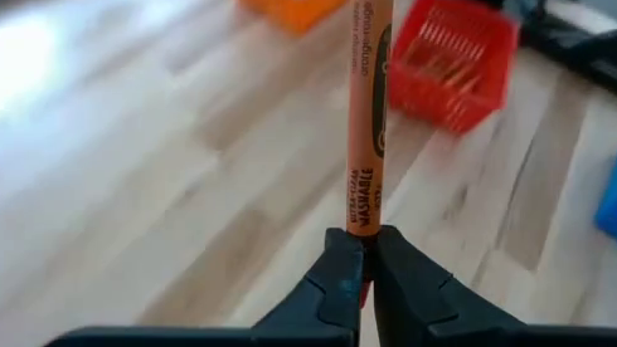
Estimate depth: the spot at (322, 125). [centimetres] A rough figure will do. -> approximately 38 cm
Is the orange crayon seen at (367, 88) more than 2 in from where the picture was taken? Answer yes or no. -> yes
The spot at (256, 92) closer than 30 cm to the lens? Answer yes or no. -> no
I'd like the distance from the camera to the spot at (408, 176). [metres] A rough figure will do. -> approximately 0.36 m
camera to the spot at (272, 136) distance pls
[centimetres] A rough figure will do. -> approximately 36 cm
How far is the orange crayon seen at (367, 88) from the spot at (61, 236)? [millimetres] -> approximately 270 mm
